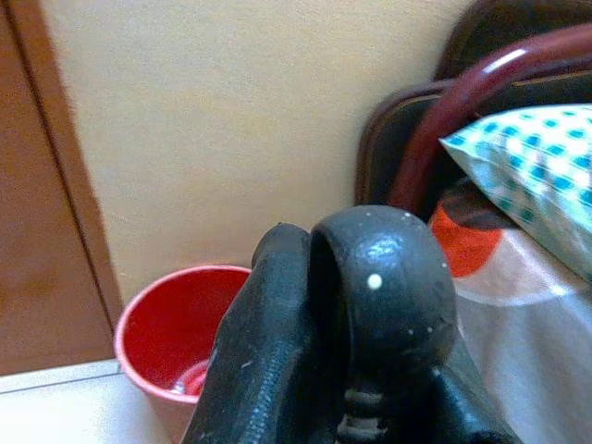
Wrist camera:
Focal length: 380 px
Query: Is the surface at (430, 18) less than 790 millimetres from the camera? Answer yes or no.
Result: yes
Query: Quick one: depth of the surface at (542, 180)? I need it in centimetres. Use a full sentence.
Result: The depth of the surface at (542, 180) is 38.9 centimetres.
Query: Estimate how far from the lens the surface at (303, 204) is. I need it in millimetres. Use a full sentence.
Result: Along the camera's viewing axis, the surface at (303, 204) is 650 millimetres out.
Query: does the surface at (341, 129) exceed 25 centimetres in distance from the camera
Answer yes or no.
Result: yes
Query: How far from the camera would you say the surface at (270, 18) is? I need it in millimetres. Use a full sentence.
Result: The camera sees the surface at (270, 18) at a depth of 465 millimetres.
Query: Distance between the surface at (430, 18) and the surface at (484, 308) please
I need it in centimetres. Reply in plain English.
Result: Straight-line distance, the surface at (430, 18) to the surface at (484, 308): 38.5 centimetres.
